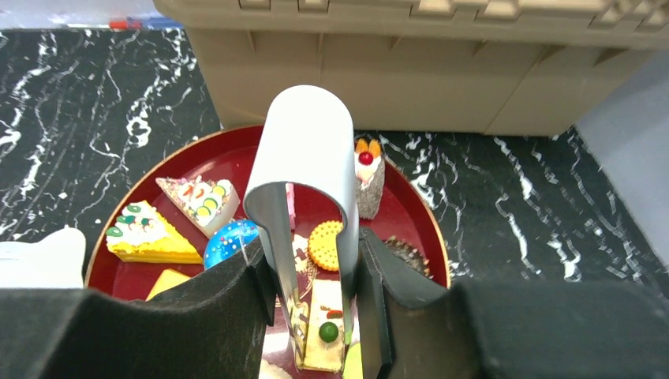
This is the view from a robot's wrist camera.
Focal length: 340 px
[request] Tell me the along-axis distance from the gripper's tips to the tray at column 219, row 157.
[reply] 17.9 cm
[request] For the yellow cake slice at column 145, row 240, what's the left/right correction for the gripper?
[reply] Left 14.6 cm
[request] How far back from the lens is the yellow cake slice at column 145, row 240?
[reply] 27.7 cm
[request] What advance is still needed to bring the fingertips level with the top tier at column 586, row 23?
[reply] 17.4 cm
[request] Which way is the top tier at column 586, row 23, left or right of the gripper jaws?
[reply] Right
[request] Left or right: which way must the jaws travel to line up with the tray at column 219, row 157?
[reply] Left
